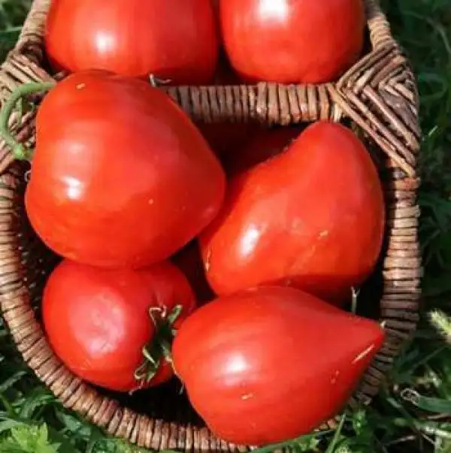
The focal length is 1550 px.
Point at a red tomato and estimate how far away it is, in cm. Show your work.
Location: (271, 363)
Opposite edges: (180, 375), (381, 344)
Size in pixels = √((381 − 180)² + (375 − 344)²) = 203 px
Physical size ≈ 9.7 cm
Distance from the camera = focal length × physical size ÷ size in pixels = 1550 × 9.7 ÷ 203 = 74.1 cm
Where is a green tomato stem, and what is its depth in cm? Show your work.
Location: (158, 343)
Opposite edges: (141, 385), (177, 305)
Size in pixels = √((177 − 141)² + (385 − 305)²) = 88 px
Physical size ≈ 4.4 cm
Distance from the camera = focal length × physical size ÷ size in pixels = 1550 × 4.4 ÷ 88 = 77.5 cm
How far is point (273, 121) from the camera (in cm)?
81.3
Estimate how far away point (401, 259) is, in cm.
80.5
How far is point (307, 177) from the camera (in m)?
0.771
